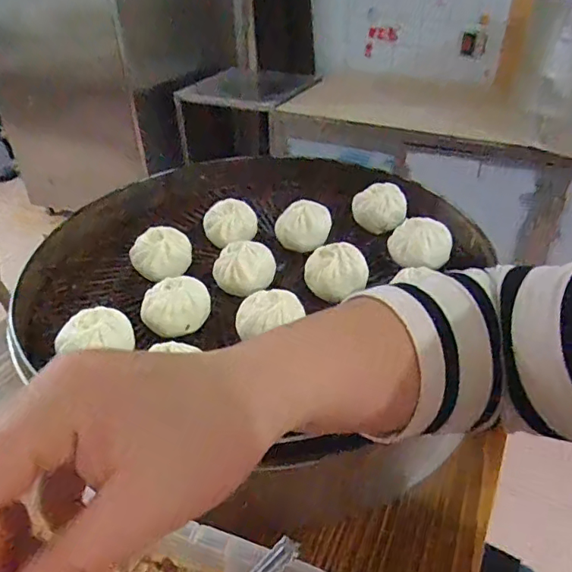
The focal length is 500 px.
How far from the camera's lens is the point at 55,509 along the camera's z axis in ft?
0.483

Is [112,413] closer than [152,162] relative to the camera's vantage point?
Yes

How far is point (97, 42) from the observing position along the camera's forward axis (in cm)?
184.5

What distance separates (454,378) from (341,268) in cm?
25.5

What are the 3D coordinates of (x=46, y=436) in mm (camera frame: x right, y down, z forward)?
(-70, 44, 146)

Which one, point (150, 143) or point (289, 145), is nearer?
point (289, 145)

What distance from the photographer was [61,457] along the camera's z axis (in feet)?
0.483

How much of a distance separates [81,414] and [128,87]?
2152 millimetres

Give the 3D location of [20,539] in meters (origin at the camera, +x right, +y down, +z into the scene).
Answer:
(-0.077, 0.073, 0.145)

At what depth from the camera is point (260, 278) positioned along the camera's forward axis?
0.532 metres

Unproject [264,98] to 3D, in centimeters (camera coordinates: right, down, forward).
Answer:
(-8.3, -72.5, 193.4)

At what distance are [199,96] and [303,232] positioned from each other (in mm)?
1478

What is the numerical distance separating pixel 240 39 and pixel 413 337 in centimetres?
182.9

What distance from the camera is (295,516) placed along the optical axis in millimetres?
427

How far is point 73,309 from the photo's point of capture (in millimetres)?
550

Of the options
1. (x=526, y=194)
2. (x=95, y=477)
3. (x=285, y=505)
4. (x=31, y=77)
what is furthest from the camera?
(x=31, y=77)

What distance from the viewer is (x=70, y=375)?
0.489 ft

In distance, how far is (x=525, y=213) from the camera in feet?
6.146

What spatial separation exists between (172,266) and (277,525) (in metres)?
0.286

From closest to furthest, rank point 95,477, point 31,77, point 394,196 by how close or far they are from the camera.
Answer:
point 95,477, point 394,196, point 31,77

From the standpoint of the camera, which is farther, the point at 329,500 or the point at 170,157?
the point at 170,157

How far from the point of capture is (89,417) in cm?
15.0

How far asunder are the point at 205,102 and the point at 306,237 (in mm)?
1503
